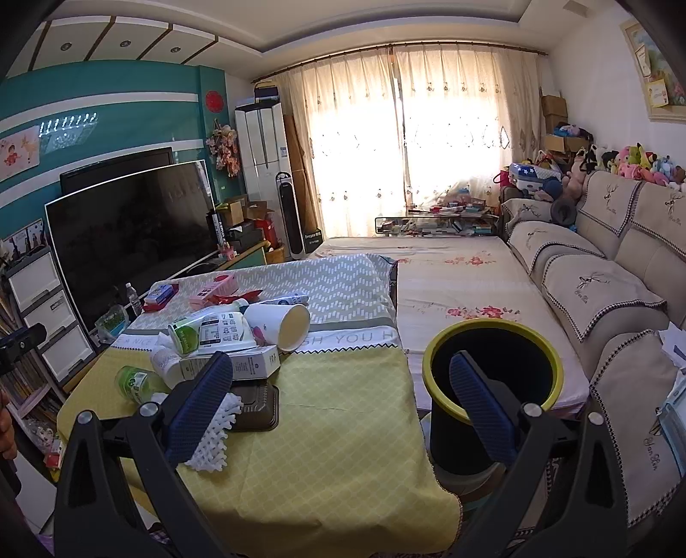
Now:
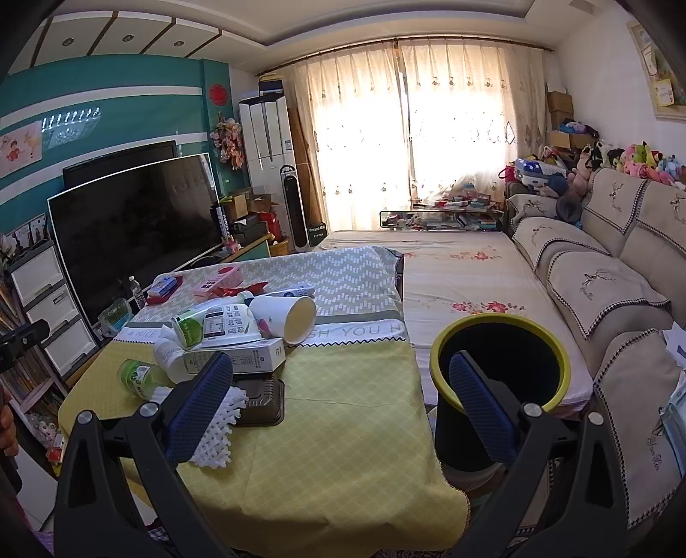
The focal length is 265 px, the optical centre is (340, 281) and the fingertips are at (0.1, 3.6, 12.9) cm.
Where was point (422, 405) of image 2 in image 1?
[414, 410]
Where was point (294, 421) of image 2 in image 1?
[287, 426]
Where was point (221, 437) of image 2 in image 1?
[217, 441]
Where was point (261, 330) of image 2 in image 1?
[256, 338]
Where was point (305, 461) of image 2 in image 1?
[298, 466]
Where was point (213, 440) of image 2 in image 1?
[209, 444]
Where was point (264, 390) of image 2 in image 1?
[259, 397]
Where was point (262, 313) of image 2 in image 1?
[256, 321]
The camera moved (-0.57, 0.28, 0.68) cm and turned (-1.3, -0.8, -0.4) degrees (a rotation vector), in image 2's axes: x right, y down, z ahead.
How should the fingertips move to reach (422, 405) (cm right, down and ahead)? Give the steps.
Same point in image 1: (414, 410)
Lens distortion: too large to triangulate
Depth ≈ 25.5 cm
Right of the camera ≈ 8.9 cm
Down from the camera ≈ 13.5 cm
Offset = (right, down, depth) - fingertips = (8.9, 13.5, 25.5) - (0.1, 3.6, 12.9) = (8.8, 9.9, 12.6) cm
Between the fingers? no
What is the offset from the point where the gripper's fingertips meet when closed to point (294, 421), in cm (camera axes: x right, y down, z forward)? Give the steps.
Same point in image 1: (287, 426)
Lens distortion: too large to triangulate
Depth ≈ 25.0 cm
Right of the camera ≈ -4.9 cm
Down from the camera ≈ 14.9 cm
Offset = (right, down, depth) - fingertips = (-4.9, 14.9, 25.0) - (0.1, 3.6, 12.9) = (-5.0, 11.3, 12.1) cm
Between the fingers? no
